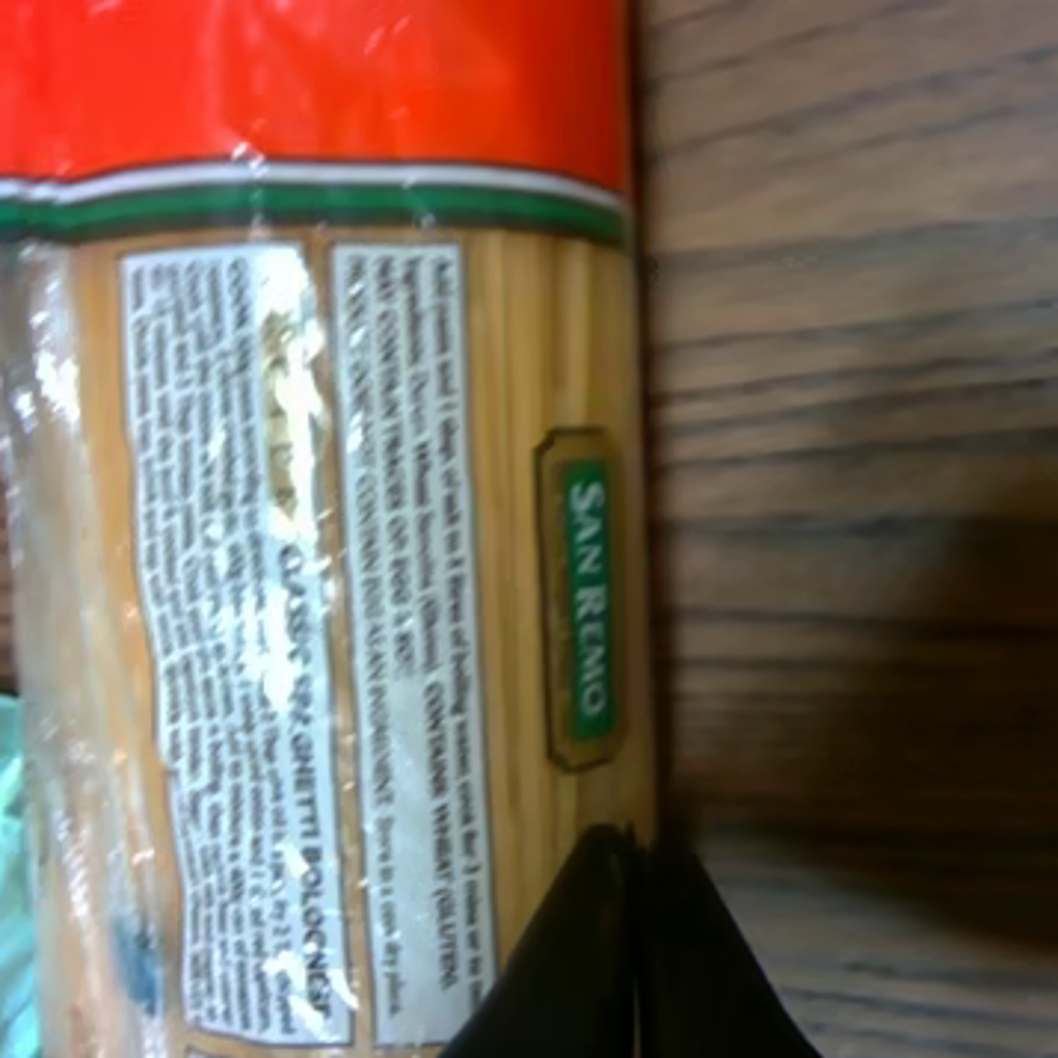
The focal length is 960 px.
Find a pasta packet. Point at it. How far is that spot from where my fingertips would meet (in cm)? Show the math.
Where the fingertips would meet: pixel (638, 882), depth ≈ 9.5 cm
Pasta packet: pixel (283, 197), depth ≈ 8.5 cm
Ahead = object depth - fingertip depth = 8.5 - 9.5 = -1.0 cm
Right of the fingertips ≈ -3.2 cm
Down from the fingertips ≈ -6.4 cm
Straight-line distance = sqrt(ahead^2 + right^2 + down^2) = sqrt((-1.0)^2 + (-3.2)^2 + (-6.4)^2) = 7.2 cm
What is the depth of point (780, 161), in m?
0.106
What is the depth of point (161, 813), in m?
0.092
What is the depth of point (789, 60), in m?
0.105
